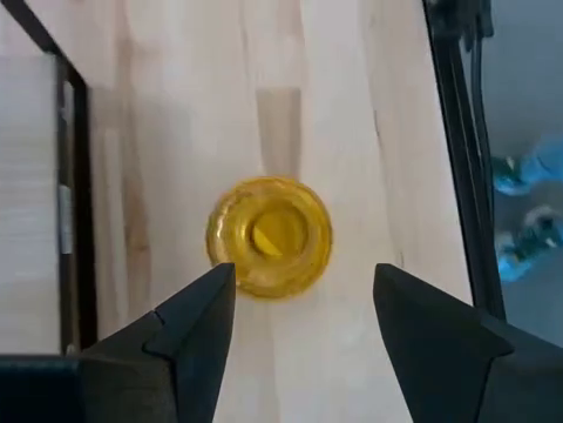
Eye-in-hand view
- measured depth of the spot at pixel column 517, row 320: 116 centimetres
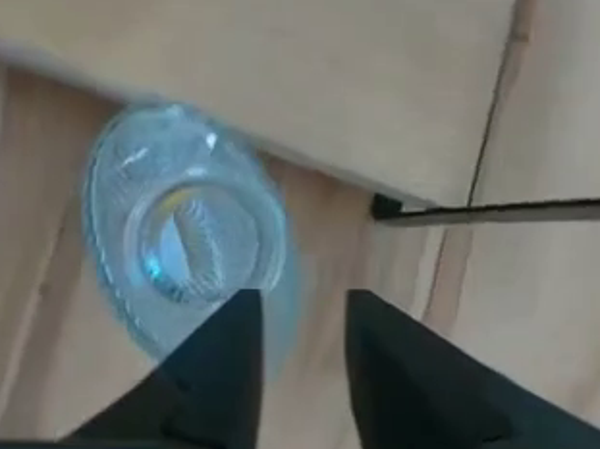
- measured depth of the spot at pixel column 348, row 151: 17 centimetres
